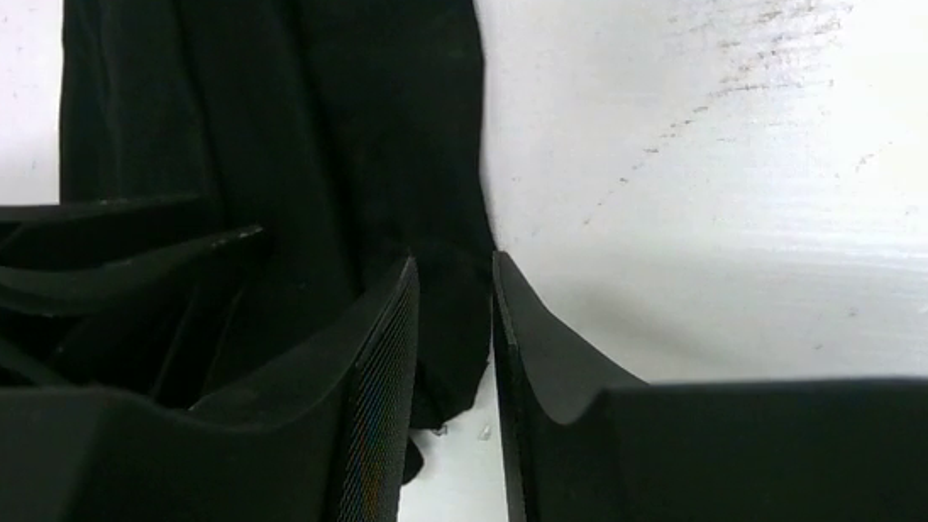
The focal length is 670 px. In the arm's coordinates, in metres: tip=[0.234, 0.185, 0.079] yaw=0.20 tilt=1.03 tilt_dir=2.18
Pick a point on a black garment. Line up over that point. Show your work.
Black garment: pixel (271, 34)
Spot straight below the gripper: (574, 251)
Offset right in the picture ≈ -0.116 m
Offset up in the picture ≈ 0.080 m
Picture right, in the arm's axes = (cos(yaw), sin(yaw)) = (cos(0.20), sin(0.20)) = (0.980, 0.199)
Picture up, in the arm's axes = (-sin(yaw), cos(yaw)) = (-0.199, 0.980)
Move = offset right × picture right + offset up × picture up = -0.116 × (0.980, 0.199) + 0.080 × (-0.199, 0.980) = (-0.130, 0.055) m
Target = tip + move = (0.234, 0.185) + (-0.130, 0.055) = (0.104, 0.240) m
Length of the move = √((-0.130)² + 0.055²) = 0.141 m
Already lined up (within 0.02 m)? 0.141 ≥ 0.02, so no
